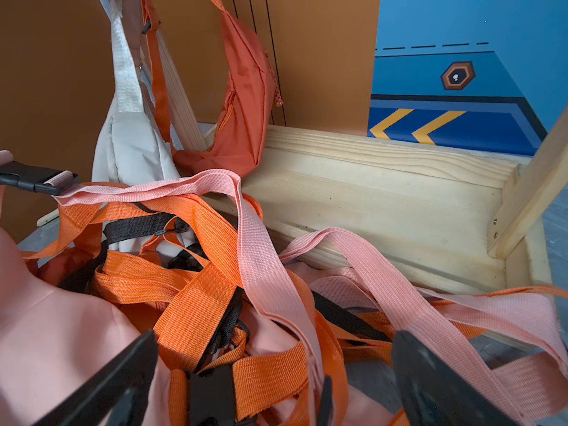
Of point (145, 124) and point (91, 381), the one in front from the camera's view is point (91, 381).
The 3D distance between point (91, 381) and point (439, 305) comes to 24.4 cm.
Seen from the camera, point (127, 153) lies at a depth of 28.3 cm.
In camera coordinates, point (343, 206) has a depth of 39.7 cm.
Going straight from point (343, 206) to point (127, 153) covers 31.6 cm.
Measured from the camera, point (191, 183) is 22.8 cm away.
